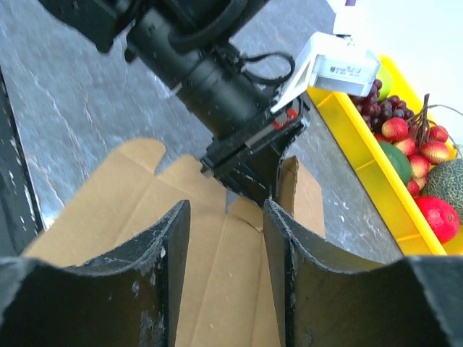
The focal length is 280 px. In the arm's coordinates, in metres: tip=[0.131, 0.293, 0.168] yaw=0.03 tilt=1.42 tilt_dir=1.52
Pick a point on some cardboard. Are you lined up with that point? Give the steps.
Cardboard: pixel (227, 310)
Where the gripper would land, going straight down: (158, 265)
Offset right in the image ≈ 0.073 m
Offset up in the image ≈ -0.038 m
Image right, in the arm's axes = (cos(yaw), sin(yaw)) = (cos(0.03), sin(0.03)) = (1.000, 0.030)
Image up, in the arm's axes = (-sin(yaw), cos(yaw)) = (-0.030, 1.000)
Move = offset right × image right + offset up × image up = 0.073 × (1.000, 0.030) + (-0.038) × (-0.030, 1.000) = (0.074, -0.036) m
New position = tip + move = (0.131, 0.293) + (0.074, -0.036) = (0.205, 0.257) m
Distance to move = √(0.074² + (-0.036)²) = 0.082 m
Lined up (within 0.02 m)? 0.082 ≥ 0.02, so no
